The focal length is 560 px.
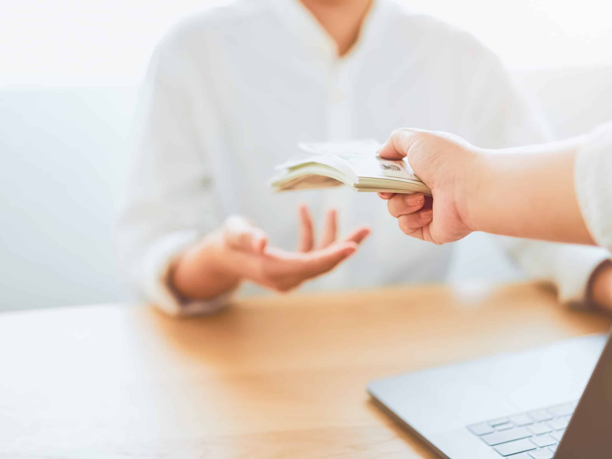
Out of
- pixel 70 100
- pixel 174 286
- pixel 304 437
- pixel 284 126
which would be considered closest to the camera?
pixel 304 437

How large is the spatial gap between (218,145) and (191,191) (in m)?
0.11

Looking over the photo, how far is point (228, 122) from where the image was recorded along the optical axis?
3.39 ft

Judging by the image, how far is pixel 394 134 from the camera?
0.52 metres

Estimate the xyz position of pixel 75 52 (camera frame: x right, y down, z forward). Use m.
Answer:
(-0.50, -0.38, 1.22)

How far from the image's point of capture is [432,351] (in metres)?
0.71

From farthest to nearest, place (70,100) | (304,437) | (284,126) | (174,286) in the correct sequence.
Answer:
1. (70,100)
2. (284,126)
3. (174,286)
4. (304,437)

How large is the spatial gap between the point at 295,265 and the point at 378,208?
42 centimetres

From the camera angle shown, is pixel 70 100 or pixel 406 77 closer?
pixel 406 77

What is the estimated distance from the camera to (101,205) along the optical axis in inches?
52.5

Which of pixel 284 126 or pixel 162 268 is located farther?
pixel 284 126

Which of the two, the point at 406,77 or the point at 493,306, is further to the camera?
the point at 406,77

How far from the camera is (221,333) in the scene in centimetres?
76

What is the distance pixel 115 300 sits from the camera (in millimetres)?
1434

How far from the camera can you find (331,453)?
0.50m

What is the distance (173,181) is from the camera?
954 mm

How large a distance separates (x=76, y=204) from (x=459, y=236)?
1064 millimetres

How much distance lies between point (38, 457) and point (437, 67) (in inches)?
33.9

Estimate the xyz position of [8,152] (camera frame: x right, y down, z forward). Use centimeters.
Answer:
(-66, -17, 124)

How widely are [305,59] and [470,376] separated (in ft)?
2.12

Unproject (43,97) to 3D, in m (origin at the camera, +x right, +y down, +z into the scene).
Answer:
(-0.58, -0.29, 1.24)

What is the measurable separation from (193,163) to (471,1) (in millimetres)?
668

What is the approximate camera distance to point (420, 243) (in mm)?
1047
